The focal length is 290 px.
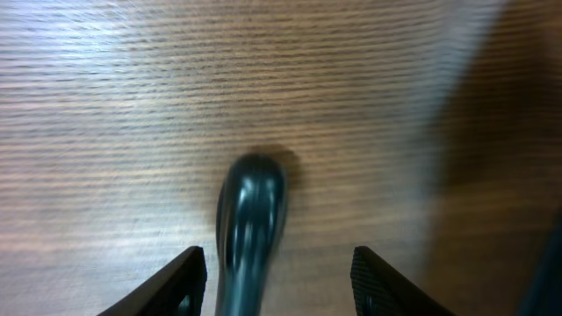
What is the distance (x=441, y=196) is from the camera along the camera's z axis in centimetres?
11.6

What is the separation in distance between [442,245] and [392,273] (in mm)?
67

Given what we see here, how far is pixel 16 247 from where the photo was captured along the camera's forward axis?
10.7 centimetres

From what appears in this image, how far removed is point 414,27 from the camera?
0.309 feet

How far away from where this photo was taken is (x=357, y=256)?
0.296 feet

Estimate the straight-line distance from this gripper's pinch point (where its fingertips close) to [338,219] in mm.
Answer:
32

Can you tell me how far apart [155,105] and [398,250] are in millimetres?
113

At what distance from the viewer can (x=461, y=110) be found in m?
0.10

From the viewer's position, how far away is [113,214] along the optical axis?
0.11m

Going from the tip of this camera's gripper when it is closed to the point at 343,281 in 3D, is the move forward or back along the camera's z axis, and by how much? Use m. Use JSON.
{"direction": "forward", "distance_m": 0.030}

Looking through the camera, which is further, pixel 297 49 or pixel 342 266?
pixel 342 266

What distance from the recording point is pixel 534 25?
0.10 metres

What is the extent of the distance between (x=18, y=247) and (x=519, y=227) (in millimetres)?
206

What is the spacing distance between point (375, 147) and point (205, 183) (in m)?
0.07

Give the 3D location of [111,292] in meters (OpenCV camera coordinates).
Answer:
(-0.070, 0.055, 0.117)

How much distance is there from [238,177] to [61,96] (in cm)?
6.4

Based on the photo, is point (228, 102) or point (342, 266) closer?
point (228, 102)

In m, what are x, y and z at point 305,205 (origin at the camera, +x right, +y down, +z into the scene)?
(0.009, 0.018, 0.112)

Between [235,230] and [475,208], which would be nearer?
[235,230]

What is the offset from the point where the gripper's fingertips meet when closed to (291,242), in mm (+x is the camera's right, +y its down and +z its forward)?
(5, 1, 21)

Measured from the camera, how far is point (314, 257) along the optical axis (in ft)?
0.39

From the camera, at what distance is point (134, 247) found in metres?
0.11

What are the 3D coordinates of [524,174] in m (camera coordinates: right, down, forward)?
(0.100, 0.006, 0.116)

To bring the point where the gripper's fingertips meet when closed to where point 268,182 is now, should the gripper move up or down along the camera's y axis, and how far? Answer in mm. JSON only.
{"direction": "up", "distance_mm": 27}

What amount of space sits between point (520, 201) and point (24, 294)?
209mm
